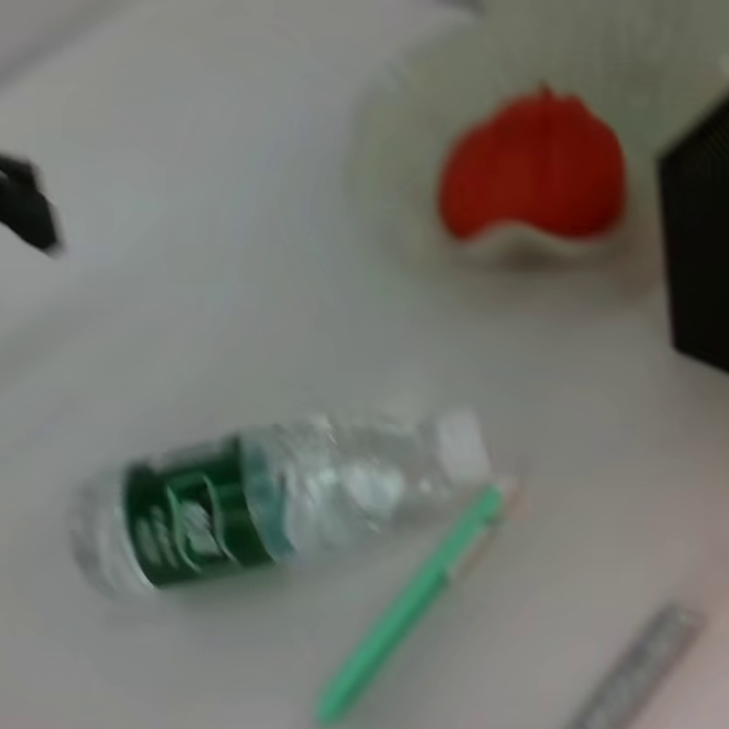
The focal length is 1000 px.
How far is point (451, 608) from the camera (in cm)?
39.9
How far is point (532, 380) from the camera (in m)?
0.46
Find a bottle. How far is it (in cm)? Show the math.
Pixel: (267, 496)
Edges: (71, 539), (484, 449)
Apparent span = √((484 - 71)² + (539 - 449)²) = 423 px
Physical span ≈ 18.3 cm
Depth = focal length · physical span / apparent span = 1000 · 18.3 / 423 = 43.3 cm
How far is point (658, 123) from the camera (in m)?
0.52
